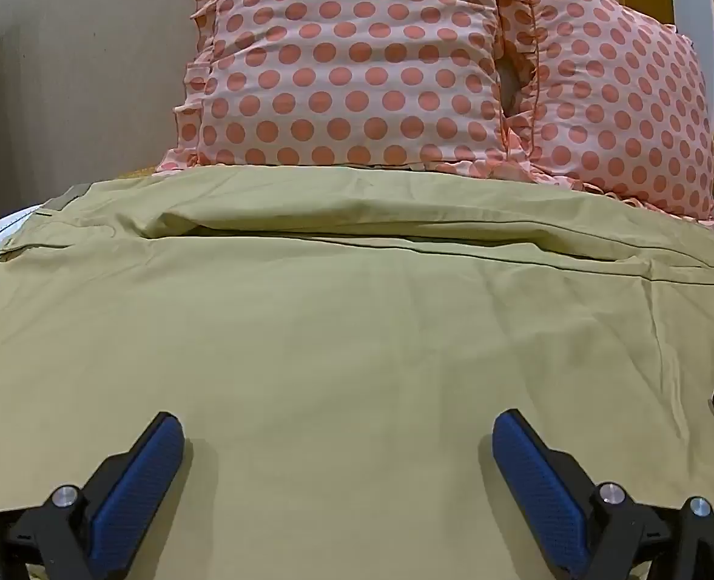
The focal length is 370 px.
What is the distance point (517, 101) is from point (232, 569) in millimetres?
636

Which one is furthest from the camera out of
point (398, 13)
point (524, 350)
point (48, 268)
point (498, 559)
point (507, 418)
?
point (398, 13)

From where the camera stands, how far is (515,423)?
0.101 m

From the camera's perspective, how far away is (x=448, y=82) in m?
0.428

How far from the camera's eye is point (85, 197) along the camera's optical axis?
0.368 metres

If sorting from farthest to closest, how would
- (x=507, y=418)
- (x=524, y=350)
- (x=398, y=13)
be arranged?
(x=398, y=13) → (x=524, y=350) → (x=507, y=418)

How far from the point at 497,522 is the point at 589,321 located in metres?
0.130

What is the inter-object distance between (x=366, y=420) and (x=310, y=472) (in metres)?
0.027

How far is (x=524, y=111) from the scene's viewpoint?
48.8 cm

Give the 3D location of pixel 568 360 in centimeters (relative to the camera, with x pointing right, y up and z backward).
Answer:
(9.6, -3.0, -14.8)

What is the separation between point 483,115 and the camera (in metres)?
0.444

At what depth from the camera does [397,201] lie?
0.260m

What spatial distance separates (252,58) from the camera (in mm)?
415

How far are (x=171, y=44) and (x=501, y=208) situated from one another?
591 millimetres

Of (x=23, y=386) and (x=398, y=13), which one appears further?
(x=398, y=13)

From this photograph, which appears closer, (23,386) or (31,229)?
(23,386)

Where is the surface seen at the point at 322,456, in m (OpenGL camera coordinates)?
(-0.011, -0.052, -0.109)

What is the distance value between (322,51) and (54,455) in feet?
1.617

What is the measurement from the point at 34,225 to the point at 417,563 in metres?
0.447

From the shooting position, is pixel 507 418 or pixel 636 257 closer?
pixel 507 418

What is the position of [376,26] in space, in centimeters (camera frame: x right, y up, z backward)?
(3.0, 34.9, -40.6)

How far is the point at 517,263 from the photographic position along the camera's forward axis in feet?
0.755

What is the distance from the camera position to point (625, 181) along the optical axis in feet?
1.446
